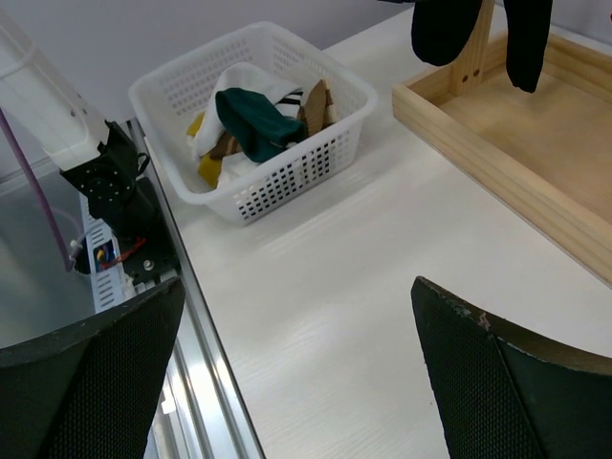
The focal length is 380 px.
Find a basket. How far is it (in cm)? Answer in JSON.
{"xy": [287, 172], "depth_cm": 44.7}
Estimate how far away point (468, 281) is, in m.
0.39
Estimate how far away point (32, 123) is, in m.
0.36
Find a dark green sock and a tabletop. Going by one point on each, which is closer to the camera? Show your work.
Dark green sock: pixel (252, 120), depth ≈ 47.8 cm
Tabletop: pixel (362, 278), depth ≈ 41.9 cm
Depths: 41.9 < 47.8
Answer: tabletop
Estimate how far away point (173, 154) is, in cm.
49.8
